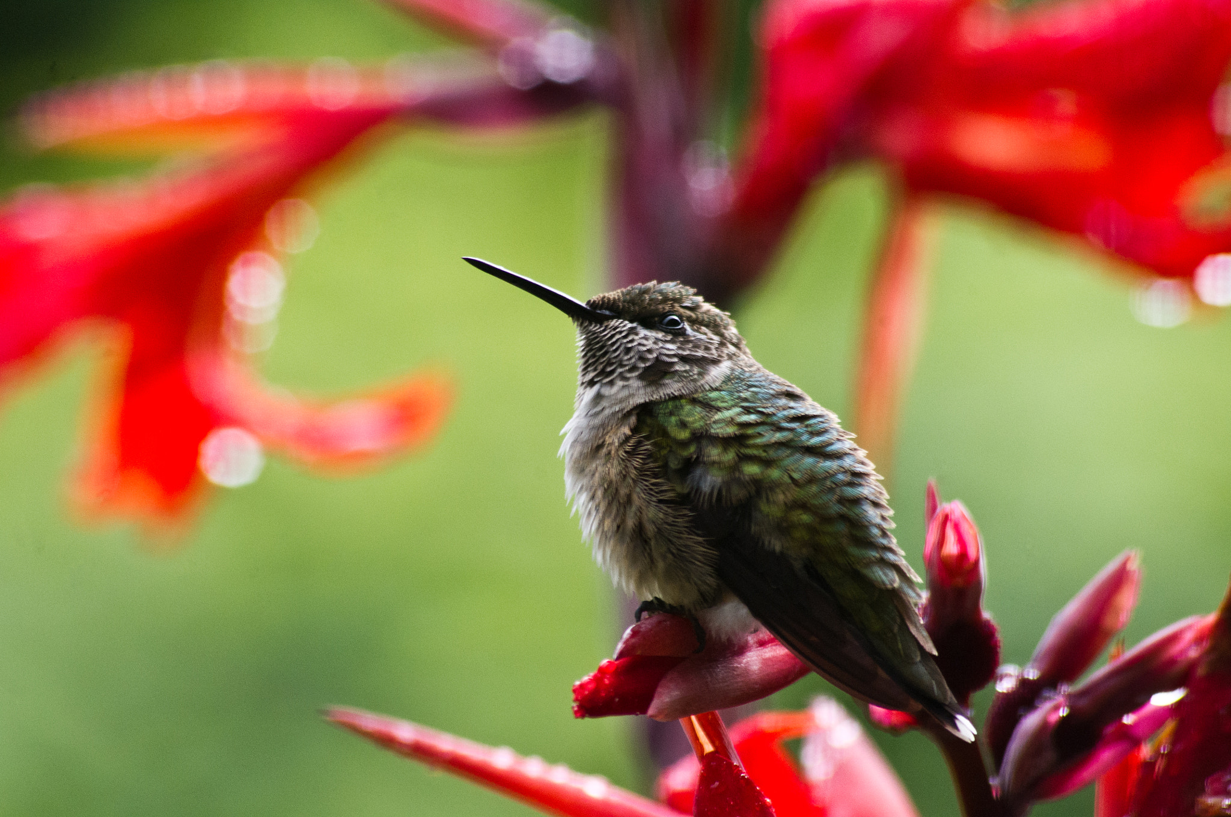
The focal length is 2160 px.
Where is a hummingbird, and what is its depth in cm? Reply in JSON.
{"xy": [735, 497], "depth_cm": 26.2}
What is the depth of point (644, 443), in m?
0.268
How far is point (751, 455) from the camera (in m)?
0.268
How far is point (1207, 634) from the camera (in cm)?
24.4
